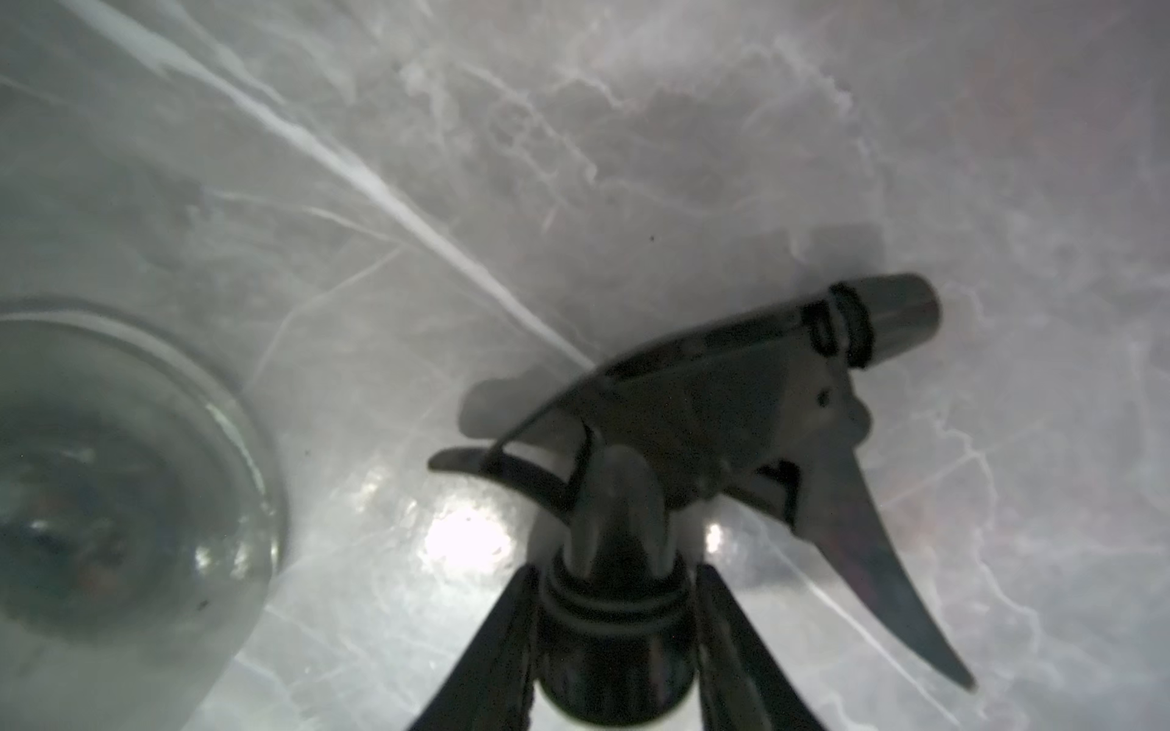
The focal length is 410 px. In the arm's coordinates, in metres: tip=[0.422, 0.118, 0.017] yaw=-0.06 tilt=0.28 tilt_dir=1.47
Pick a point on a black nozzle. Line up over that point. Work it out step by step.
Black nozzle: at (891, 310)
Spot straight below the gripper: (606, 590)
Gap right in the picture ~ 0.052 m
Gap up in the picture ~ 0.062 m
Picture right, in the arm's axes = (cos(yaw), sin(yaw)) = (cos(-0.06), sin(-0.06)) = (0.998, -0.060)
Picture up, in the arm's axes = (-sin(yaw), cos(yaw)) = (0.060, 0.998)
Move = gap right * picture right + gap up * picture up = 0.052 * (0.998, -0.060) + 0.062 * (0.060, 0.998) = (0.056, 0.059) m
Goal = tip + move = (0.422, 0.118) + (0.056, 0.059) = (0.478, 0.177) m
Distance to move = sqrt(0.056**2 + 0.059**2) = 0.081 m
Lined up before moving (within 0.02 m)? 0.081 >= 0.02, so no
